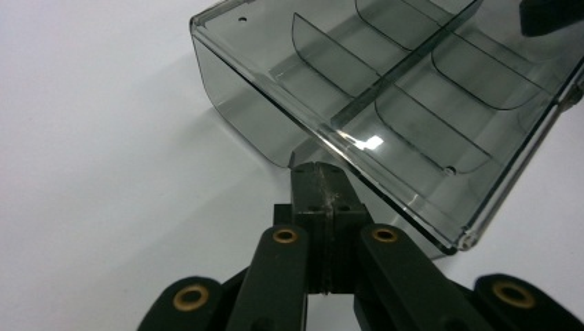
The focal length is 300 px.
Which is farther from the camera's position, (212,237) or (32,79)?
(32,79)

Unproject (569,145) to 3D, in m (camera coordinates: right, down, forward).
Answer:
(0.209, -0.015, 0.222)

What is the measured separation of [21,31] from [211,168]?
18.1 centimetres

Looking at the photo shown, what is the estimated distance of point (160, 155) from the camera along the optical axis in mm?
186

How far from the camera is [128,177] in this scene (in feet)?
0.583

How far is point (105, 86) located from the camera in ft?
0.671

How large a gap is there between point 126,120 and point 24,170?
6.2 cm

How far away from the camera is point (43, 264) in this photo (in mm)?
150

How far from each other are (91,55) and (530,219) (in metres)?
0.322

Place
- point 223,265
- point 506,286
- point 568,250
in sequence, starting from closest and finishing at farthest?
point 506,286
point 223,265
point 568,250

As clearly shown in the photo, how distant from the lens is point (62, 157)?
0.587 ft

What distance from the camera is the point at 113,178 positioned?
176 mm

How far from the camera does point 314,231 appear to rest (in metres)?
0.082

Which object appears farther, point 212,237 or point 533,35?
point 533,35

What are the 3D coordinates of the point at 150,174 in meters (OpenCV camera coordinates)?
(-0.084, 0.006, 0.179)

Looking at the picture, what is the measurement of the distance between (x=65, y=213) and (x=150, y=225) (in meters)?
0.048

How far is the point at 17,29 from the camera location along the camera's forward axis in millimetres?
217

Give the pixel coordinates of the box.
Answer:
(386, 90)
